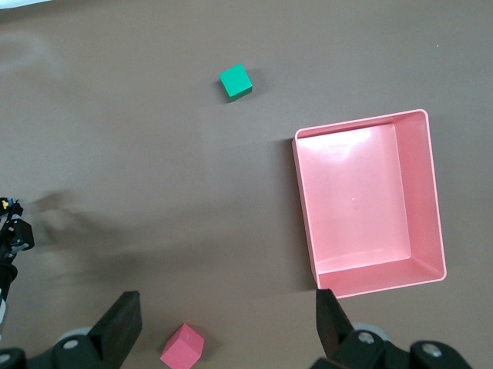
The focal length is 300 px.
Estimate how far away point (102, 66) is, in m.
0.609
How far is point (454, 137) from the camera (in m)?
0.623
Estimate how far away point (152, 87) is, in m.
0.613
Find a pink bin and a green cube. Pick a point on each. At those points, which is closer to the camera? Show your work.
Pink bin: pixel (365, 171), depth ≈ 62.8 cm
Green cube: pixel (235, 80), depth ≈ 56.9 cm
Depths: 56.9 < 62.8
Closer to the camera: green cube
